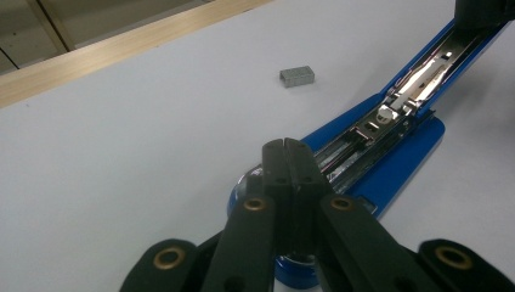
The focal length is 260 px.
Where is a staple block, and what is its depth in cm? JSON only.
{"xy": [295, 76], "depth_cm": 19.8}
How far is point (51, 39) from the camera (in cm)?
106.2
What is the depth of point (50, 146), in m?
0.164
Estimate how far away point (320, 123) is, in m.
0.175
